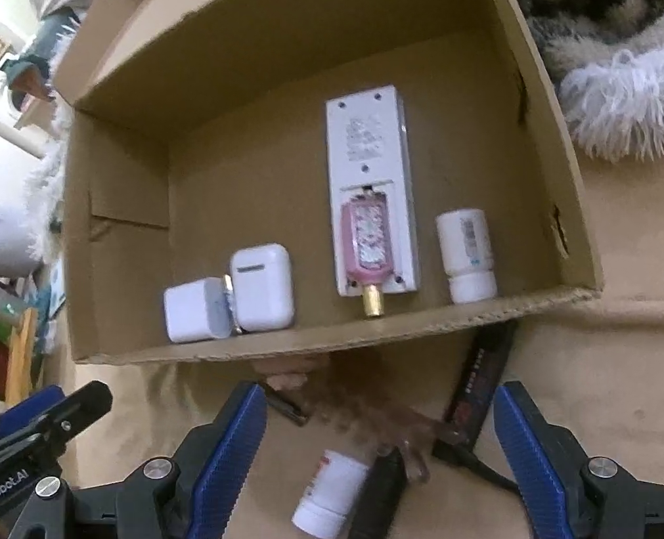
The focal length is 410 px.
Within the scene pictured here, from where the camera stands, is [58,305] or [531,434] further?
[58,305]

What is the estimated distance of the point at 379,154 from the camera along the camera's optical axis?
0.22m

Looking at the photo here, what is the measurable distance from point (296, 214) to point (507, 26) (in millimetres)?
170

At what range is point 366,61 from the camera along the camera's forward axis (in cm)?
24.5

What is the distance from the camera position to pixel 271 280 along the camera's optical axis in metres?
0.25

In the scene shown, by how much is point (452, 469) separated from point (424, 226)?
0.431 ft

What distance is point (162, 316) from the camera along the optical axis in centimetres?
29.0

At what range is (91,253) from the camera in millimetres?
240

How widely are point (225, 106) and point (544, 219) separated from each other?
9.36 inches

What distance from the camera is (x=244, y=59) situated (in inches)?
9.12

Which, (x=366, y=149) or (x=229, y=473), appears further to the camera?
(x=366, y=149)

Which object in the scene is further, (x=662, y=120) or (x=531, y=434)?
(x=662, y=120)

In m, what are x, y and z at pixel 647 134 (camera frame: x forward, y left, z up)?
(0.151, -0.158, 0.072)

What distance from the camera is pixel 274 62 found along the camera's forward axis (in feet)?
0.79

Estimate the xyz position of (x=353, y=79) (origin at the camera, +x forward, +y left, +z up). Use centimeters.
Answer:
(24.8, -1.1, 12.6)

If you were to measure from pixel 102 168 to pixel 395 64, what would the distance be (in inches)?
8.52

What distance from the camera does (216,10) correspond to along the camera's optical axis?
0.595 feet
